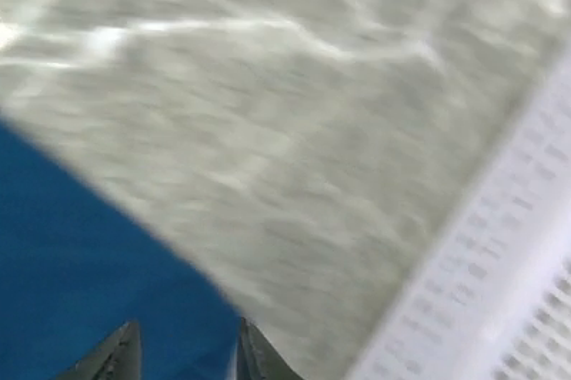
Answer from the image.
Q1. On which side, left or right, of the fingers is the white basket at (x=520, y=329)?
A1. right

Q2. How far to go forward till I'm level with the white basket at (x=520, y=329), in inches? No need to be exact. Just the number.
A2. 3

